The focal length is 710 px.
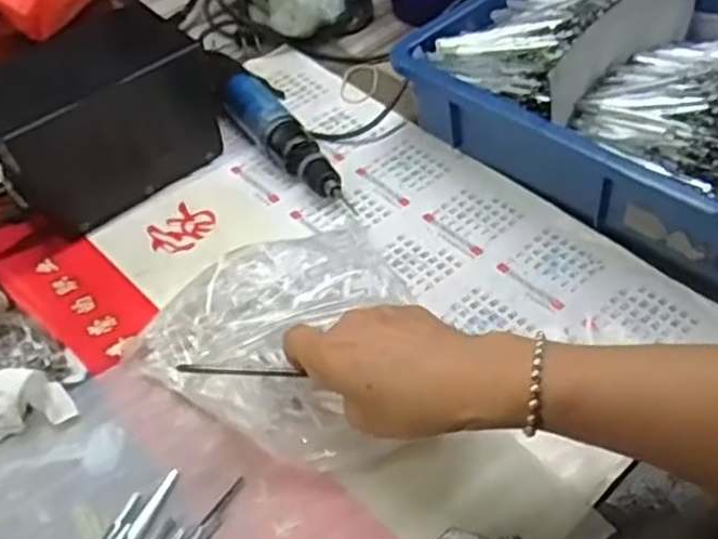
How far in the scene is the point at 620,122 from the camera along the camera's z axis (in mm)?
536

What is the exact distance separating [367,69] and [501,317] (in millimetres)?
337

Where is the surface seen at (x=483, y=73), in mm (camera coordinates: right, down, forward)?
(104, -159, 595)

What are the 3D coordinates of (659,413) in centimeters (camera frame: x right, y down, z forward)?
(13.9, 6.6, 30.9)

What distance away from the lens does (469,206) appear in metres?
0.59

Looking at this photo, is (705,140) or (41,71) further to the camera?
(41,71)

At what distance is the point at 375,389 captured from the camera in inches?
14.42

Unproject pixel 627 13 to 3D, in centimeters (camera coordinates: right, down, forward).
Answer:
(22.5, -21.3, 59.4)

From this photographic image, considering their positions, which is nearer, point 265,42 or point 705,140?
point 705,140

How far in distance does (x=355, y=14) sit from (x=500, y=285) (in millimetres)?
387

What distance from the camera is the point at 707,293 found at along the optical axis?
50.2 centimetres

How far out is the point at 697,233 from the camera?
1.559 feet

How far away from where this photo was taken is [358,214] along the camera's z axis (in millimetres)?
599

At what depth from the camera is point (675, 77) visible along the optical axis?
550 millimetres

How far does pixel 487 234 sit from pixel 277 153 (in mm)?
194

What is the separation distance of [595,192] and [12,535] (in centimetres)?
44.7

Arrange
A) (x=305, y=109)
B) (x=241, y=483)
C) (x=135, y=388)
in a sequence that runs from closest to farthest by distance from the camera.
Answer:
1. (x=241, y=483)
2. (x=135, y=388)
3. (x=305, y=109)

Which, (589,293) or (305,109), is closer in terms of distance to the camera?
(589,293)

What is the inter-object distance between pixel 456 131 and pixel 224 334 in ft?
0.92

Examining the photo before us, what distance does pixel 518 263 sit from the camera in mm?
543

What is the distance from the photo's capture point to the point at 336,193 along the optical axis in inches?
23.69

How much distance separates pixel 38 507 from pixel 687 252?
465 mm

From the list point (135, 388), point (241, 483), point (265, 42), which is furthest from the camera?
point (265, 42)
